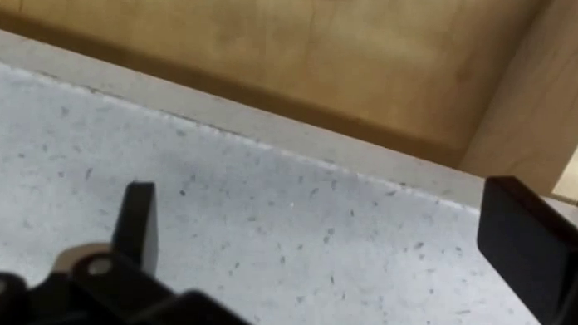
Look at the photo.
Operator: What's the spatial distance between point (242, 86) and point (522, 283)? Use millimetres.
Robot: 224 millimetres
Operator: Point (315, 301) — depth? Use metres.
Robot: 0.220 metres
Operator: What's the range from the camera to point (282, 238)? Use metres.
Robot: 0.210 metres
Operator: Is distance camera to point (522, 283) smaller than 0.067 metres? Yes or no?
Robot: no
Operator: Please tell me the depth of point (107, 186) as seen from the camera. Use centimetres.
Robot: 19.9 centimetres
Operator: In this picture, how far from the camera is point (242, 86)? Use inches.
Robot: 13.6 inches
